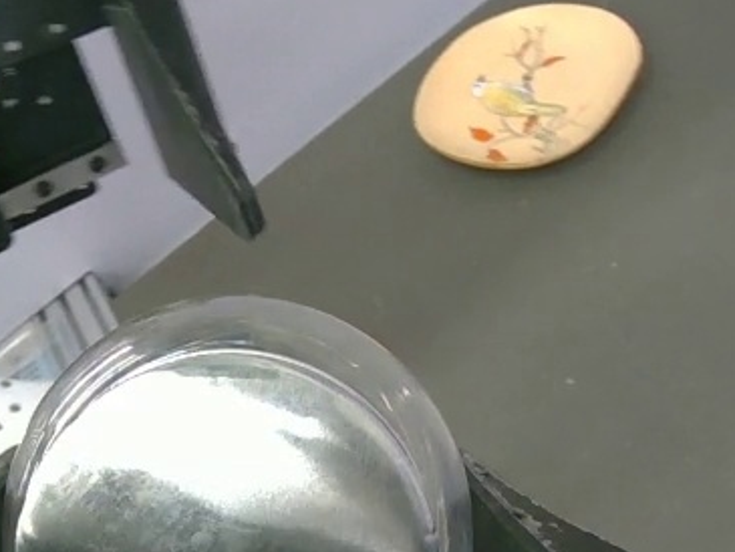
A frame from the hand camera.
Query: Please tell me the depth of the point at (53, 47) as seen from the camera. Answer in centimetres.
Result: Its depth is about 23.8 centimetres.
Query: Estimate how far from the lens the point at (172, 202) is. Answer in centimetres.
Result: Roughly 88.0 centimetres from the viewpoint.
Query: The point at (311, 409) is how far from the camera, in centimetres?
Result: Roughly 9.5 centimetres from the viewpoint.
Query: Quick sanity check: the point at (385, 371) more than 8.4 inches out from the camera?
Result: No
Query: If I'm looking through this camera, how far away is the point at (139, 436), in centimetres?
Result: That's 9.3 centimetres.
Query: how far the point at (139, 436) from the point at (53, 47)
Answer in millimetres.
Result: Around 184 millimetres.
